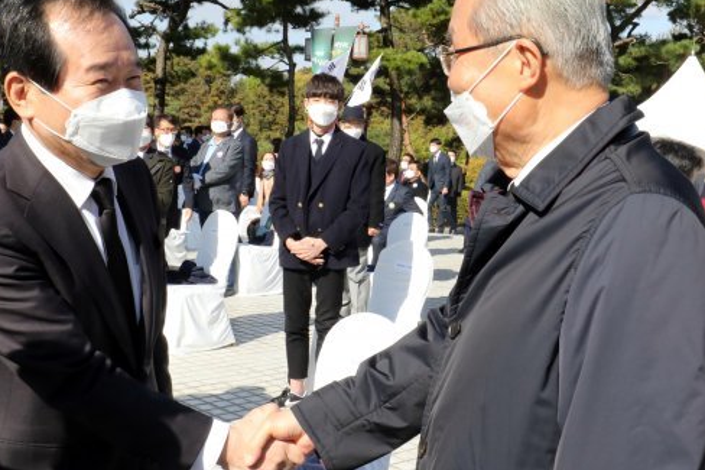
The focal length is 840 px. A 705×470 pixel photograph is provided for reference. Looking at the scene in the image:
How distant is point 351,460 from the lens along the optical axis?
6.67 ft

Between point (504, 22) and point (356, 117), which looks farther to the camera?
point (356, 117)

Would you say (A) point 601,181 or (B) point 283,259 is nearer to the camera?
(A) point 601,181

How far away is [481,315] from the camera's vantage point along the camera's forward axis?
137 centimetres

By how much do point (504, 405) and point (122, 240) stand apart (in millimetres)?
954

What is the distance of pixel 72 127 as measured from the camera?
180 centimetres

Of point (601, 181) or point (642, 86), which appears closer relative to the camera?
point (601, 181)

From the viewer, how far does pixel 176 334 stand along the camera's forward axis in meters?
6.90

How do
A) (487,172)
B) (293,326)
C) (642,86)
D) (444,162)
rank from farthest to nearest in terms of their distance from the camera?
(642,86) → (444,162) → (293,326) → (487,172)

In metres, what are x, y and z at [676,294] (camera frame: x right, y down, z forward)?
(0.42, 0.08, 1.12)

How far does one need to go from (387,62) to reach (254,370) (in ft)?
52.7

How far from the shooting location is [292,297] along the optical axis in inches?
204

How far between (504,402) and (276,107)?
4087cm

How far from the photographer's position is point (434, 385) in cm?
151

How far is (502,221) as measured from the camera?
143cm

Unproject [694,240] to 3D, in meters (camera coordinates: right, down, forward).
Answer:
(0.46, 0.01, 1.16)

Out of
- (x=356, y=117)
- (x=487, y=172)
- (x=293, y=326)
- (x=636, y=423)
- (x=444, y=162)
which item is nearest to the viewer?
(x=636, y=423)

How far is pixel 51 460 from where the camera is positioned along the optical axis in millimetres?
1673

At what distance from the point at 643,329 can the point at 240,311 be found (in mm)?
7882

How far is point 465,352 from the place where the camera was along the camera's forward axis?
1385 millimetres

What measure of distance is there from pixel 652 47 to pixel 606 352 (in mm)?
27085

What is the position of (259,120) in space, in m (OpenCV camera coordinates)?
(-4.59, -5.61, 41.10)

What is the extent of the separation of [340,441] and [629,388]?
1037 mm
